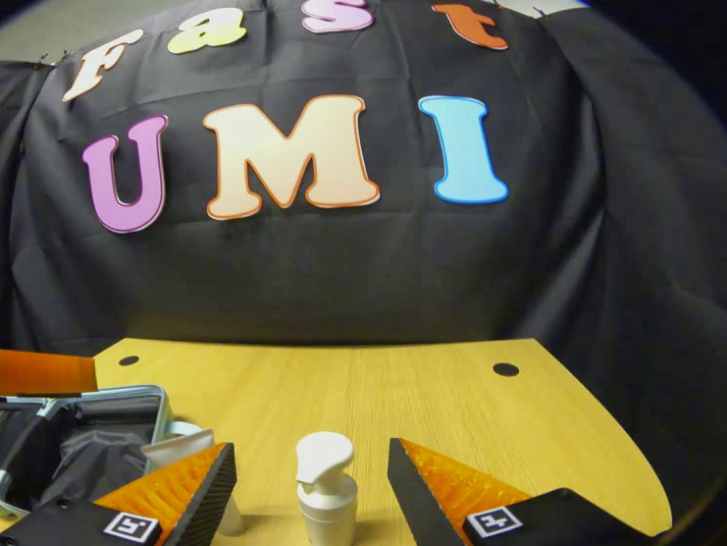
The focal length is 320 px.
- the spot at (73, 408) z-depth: 289 millimeters
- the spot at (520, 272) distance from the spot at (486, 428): 416 millimeters
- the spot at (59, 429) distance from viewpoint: 244 millimeters
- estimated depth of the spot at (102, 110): 518 millimeters
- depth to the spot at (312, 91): 593 millimeters
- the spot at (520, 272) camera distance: 662 millimeters
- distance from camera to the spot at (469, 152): 617 millimeters
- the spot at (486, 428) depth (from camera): 388 millimeters
